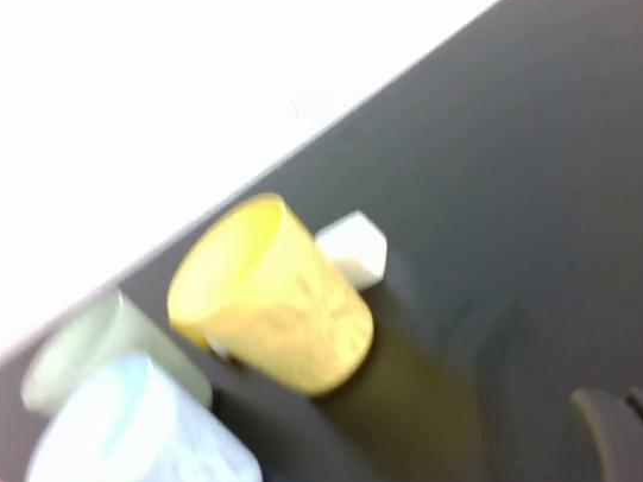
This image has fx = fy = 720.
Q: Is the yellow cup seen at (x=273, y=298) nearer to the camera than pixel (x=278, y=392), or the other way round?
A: The yellow cup seen at (x=273, y=298).
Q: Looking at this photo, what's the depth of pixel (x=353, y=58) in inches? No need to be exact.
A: 23 inches.
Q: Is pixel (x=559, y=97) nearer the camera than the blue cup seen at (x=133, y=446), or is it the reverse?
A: The blue cup seen at (x=133, y=446).
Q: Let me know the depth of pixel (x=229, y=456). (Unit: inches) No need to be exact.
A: 13 inches.
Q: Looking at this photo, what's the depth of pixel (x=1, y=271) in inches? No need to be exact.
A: 28 inches.
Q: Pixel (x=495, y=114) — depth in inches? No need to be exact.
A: 17 inches.
